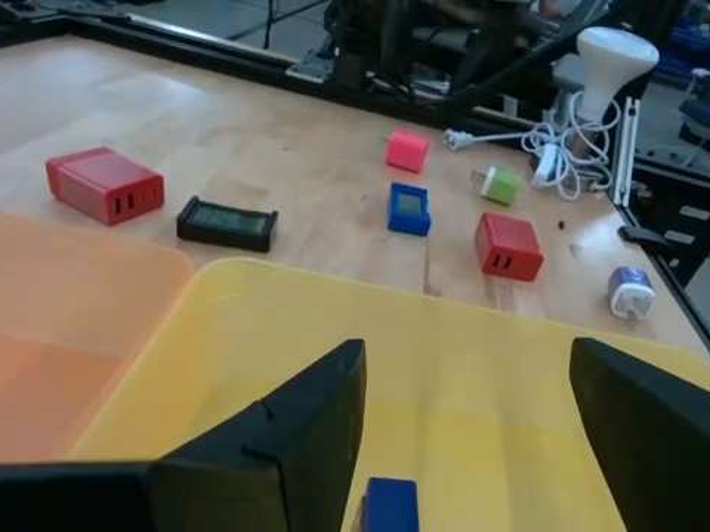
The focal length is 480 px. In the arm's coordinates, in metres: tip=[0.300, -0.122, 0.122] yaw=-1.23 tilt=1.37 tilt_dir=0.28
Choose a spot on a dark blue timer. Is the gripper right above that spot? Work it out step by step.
Dark blue timer: at (391, 504)
Where the gripper would land: (395, 508)
Offset right in the image ~ -0.002 m
Offset up in the image ~ 0.001 m
Image right, in the arm's axes = (cos(yaw), sin(yaw)) = (cos(-1.23), sin(-1.23)) = (0.334, -0.942)
Image up, in the arm's axes = (-sin(yaw), cos(yaw)) = (0.942, 0.334)
Move = offset right * image right + offset up * image up = -0.002 * (0.334, -0.942) + 0.001 * (0.942, 0.334) = (0.000, 0.002) m
New position = tip + move = (0.300, -0.122) + (0.000, 0.002) = (0.300, -0.120) m
Length of the move = sqrt(0.000**2 + 0.002**2) = 0.002 m
Lined up (within 0.02 m)? 0.002 < 0.02, so yes
